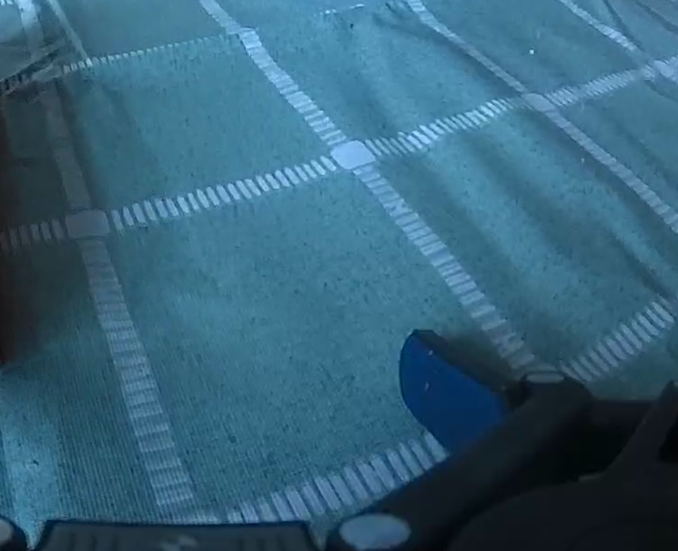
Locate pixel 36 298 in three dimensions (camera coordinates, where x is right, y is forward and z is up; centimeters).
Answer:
(-8.2, 17.3, -0.8)

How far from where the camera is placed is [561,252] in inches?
7.91

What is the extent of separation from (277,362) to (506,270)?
0.238 ft

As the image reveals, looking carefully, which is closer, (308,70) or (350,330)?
(350,330)

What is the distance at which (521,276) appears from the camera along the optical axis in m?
0.19

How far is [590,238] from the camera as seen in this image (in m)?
0.21

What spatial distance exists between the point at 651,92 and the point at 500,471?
25.7 cm

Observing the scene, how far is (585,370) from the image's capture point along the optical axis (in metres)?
0.17

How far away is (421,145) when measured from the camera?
0.24 meters

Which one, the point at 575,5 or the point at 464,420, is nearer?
the point at 464,420

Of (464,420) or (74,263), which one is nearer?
(464,420)

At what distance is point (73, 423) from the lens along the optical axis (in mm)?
148

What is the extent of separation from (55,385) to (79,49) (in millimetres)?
187

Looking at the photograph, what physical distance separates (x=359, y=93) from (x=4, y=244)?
146mm

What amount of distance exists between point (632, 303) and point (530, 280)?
1.28 inches

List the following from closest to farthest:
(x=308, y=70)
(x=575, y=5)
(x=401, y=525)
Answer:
(x=401, y=525)
(x=308, y=70)
(x=575, y=5)

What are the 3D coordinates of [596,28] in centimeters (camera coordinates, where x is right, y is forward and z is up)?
(14.0, 32.0, 12.0)

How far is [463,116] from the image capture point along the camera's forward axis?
24.9 cm

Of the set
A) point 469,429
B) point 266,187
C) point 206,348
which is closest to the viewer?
point 469,429

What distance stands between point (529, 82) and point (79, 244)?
194 millimetres

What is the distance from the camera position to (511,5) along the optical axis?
332 mm

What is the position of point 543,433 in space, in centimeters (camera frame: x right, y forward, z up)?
(2.7, 8.3, -2.0)

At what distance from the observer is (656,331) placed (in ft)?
0.59
